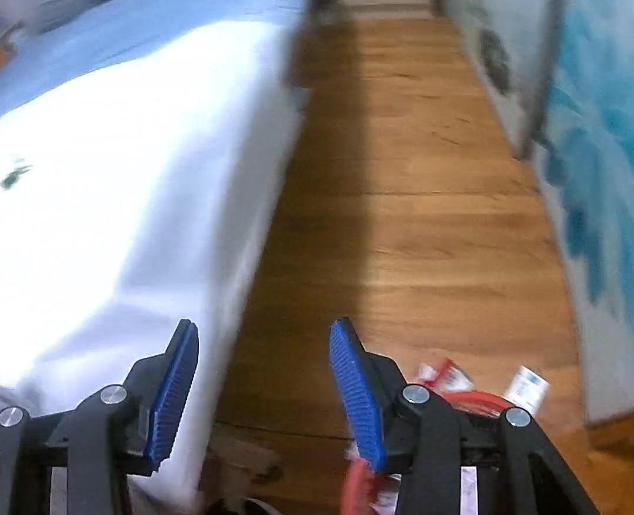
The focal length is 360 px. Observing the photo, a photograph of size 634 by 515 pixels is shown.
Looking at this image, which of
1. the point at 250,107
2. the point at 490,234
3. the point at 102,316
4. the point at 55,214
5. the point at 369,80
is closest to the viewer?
the point at 102,316

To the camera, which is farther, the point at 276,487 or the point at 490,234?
the point at 490,234

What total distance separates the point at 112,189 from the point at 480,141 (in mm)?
1062

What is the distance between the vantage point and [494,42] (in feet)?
3.072

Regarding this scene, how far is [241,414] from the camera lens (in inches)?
27.25

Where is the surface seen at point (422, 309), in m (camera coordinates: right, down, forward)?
(0.236, 0.116, 0.777)

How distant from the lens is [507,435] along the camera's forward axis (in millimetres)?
68

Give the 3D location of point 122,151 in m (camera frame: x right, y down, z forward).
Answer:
(-0.226, -0.125, 0.367)

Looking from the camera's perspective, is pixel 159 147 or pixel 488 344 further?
pixel 488 344

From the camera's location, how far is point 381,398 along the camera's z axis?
8.3 centimetres

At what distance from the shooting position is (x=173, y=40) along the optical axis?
0.601 meters

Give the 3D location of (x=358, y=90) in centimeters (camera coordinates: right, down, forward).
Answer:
(17.0, -62.2, 125.3)

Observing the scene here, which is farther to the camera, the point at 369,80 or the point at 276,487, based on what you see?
the point at 369,80

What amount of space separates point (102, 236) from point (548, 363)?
33.26 inches

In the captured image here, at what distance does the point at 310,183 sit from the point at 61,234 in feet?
2.590

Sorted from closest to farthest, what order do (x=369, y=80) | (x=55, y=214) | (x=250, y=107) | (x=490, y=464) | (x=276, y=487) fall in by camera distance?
(x=490, y=464), (x=55, y=214), (x=250, y=107), (x=276, y=487), (x=369, y=80)

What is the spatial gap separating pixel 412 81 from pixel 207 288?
1.256 m

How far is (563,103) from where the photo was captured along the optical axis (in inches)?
26.03

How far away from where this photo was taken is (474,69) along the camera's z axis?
1.235m

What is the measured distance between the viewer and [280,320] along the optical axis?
80.5cm

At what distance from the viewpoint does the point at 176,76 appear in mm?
467

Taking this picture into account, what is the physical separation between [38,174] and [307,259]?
630 mm

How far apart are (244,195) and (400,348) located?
0.492 metres
